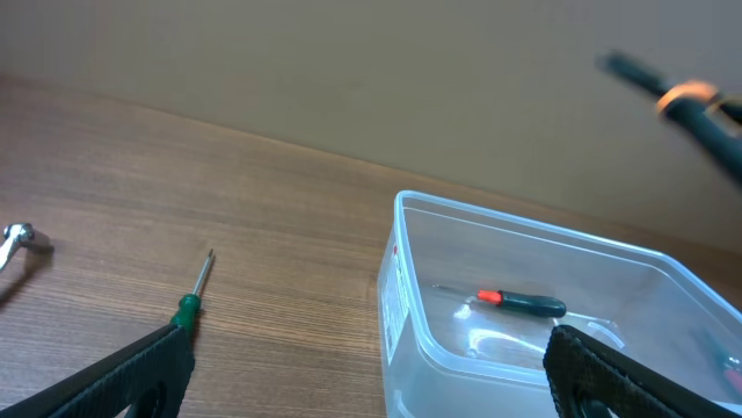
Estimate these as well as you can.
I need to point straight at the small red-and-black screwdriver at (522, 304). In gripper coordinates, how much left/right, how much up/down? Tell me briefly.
You'd move 15 centimeters right and 18 centimeters down.

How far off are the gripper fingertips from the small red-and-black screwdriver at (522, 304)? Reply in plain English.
Distance from the fingertips to the small red-and-black screwdriver at (522, 304): 33 centimeters.

